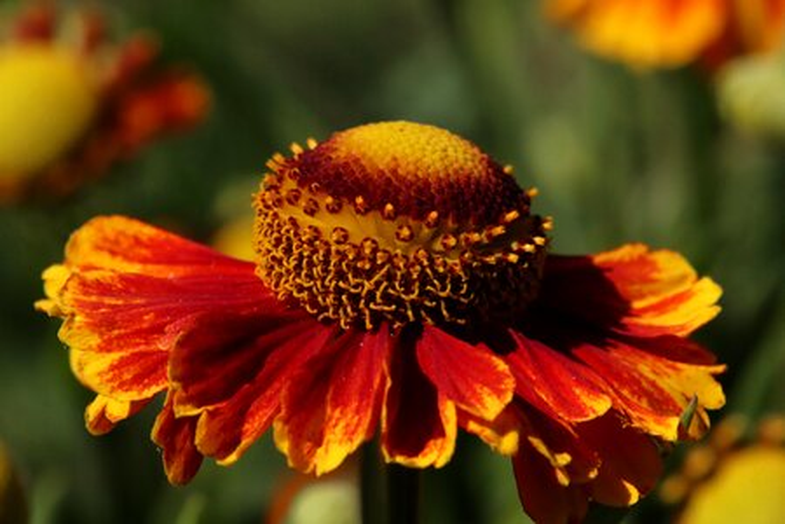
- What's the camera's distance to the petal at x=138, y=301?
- Maybe 0.171 meters.
